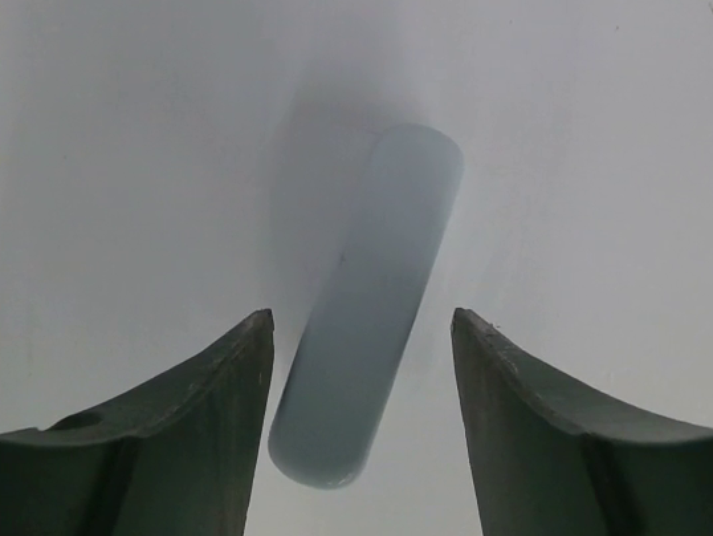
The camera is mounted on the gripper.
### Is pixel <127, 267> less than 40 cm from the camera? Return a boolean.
true

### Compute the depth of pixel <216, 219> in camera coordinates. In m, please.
about 0.195 m

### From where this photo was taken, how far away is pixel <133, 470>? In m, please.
about 0.065 m

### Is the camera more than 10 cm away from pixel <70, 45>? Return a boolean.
true

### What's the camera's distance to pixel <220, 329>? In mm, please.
about 199 mm

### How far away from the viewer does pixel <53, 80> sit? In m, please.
about 0.200 m

